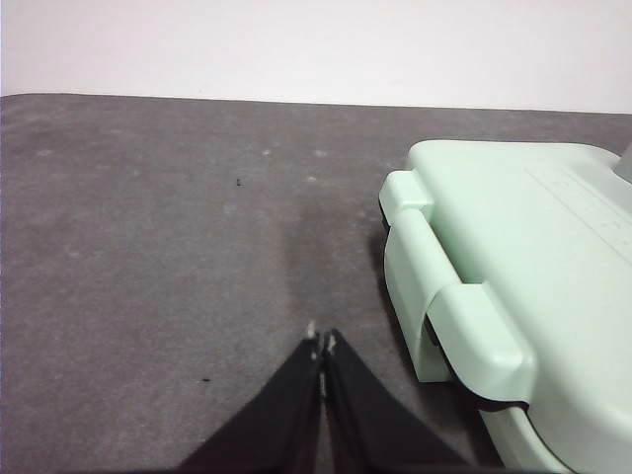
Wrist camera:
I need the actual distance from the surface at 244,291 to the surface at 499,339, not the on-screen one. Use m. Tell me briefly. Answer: About 0.181 m apart.
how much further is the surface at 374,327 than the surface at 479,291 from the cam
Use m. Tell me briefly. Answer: Around 0.085 m, I think.
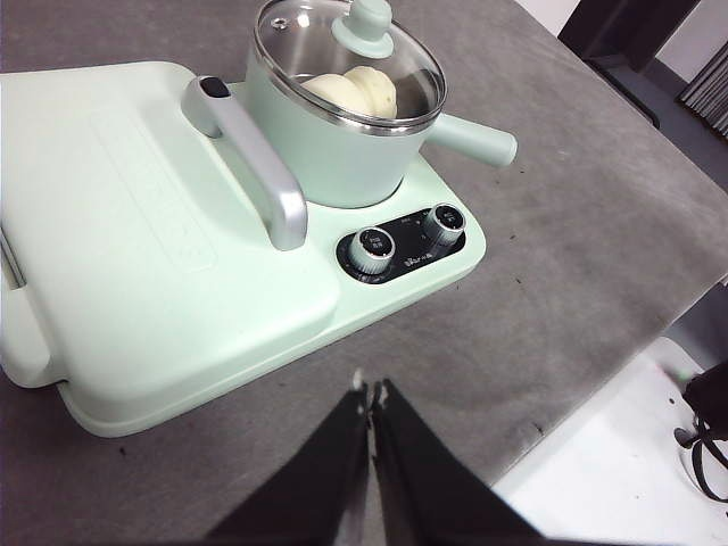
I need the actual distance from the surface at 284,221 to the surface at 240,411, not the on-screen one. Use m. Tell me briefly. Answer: About 0.138 m apart.
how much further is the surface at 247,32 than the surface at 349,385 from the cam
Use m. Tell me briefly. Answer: Around 0.225 m, I think.
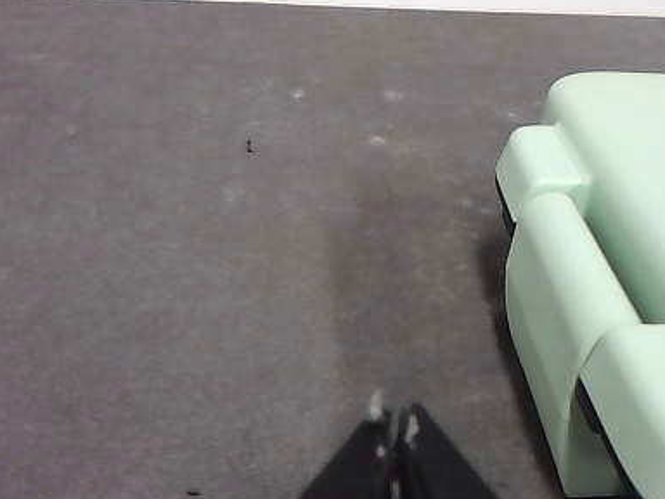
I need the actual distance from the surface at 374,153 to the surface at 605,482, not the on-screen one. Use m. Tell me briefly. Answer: About 0.254 m apart.
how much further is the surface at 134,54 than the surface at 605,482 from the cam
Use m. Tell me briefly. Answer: Around 0.323 m, I think.
